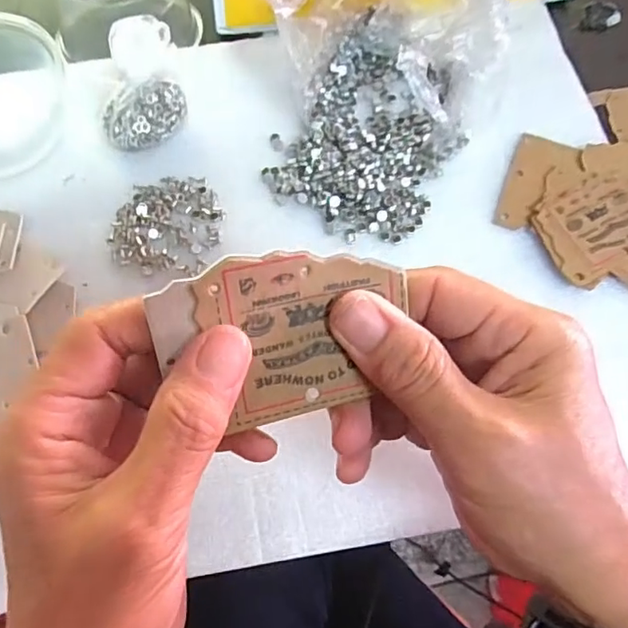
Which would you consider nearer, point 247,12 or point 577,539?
point 577,539

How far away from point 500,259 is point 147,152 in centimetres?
24.6

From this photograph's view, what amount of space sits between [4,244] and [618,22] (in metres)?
0.488

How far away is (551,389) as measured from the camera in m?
0.170

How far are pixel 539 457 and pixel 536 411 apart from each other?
0.014m

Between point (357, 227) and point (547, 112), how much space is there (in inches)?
6.58

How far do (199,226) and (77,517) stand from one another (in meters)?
0.248

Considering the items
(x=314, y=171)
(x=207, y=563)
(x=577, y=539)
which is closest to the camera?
(x=577, y=539)

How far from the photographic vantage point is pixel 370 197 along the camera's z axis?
0.370 metres

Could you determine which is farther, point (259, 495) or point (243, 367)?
point (259, 495)

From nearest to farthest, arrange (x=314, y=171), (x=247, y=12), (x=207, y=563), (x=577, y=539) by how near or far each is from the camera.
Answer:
(x=577, y=539), (x=207, y=563), (x=314, y=171), (x=247, y=12)

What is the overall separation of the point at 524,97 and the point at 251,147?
0.195 meters

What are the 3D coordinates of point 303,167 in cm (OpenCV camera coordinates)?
(-0.8, -9.6, 38.0)

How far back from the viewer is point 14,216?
34.0 cm

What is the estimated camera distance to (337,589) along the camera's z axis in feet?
1.387

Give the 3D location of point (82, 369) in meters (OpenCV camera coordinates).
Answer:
(-0.067, 0.016, 0.155)

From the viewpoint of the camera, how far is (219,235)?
1.183 ft

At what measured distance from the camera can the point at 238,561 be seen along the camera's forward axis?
0.276 metres

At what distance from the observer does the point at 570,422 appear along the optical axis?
0.547 feet

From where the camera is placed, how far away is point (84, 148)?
0.388 metres

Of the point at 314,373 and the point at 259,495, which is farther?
the point at 259,495

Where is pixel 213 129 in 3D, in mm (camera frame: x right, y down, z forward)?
(-72, -129, 403)

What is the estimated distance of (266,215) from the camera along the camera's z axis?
370 millimetres
